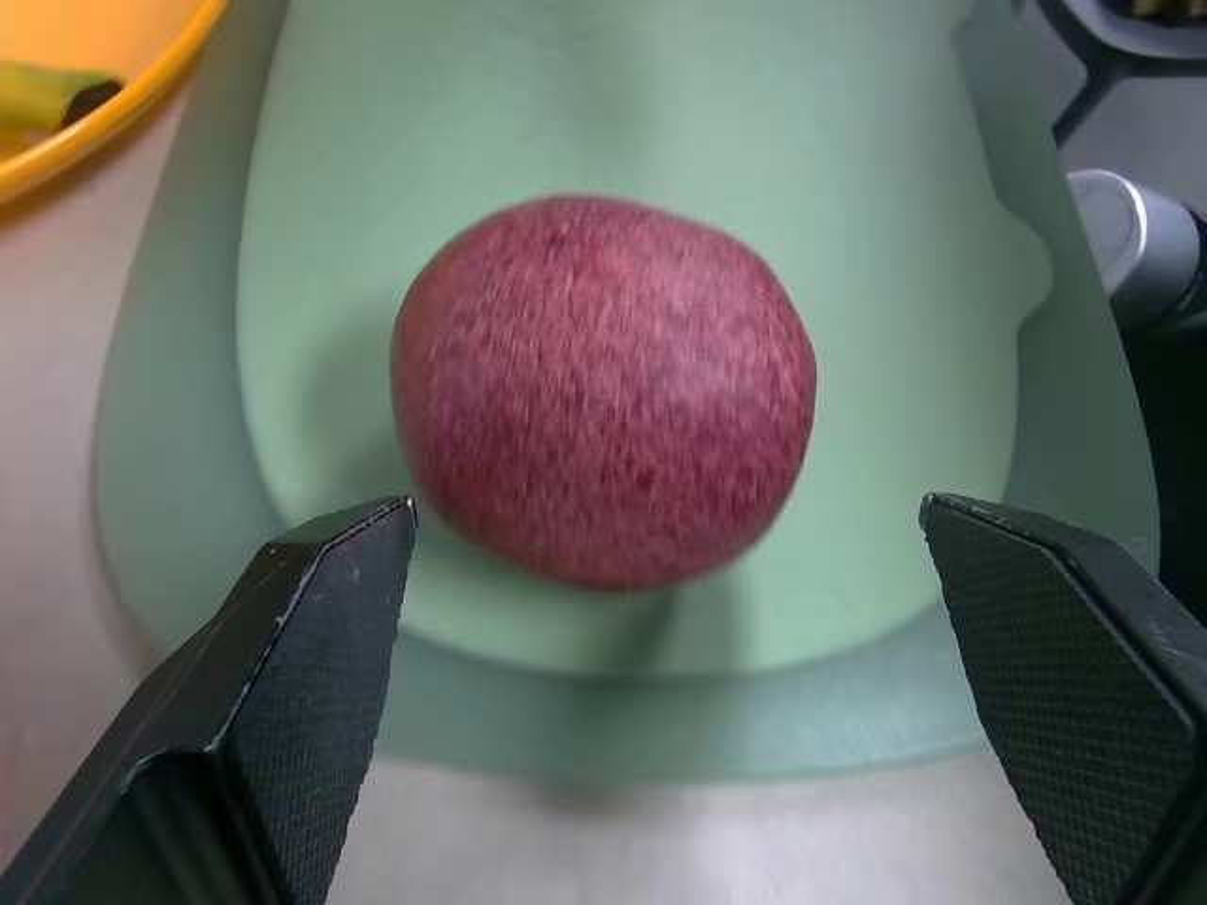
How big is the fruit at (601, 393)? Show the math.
True span ≈ 5.6 cm
Edge pixels: (393, 341), (806, 445)
Apparent span = √((806 - 393)² + (445 - 341)²) = 426 px
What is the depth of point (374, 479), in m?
0.130
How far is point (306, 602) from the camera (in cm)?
6.8
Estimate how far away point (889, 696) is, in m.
0.123
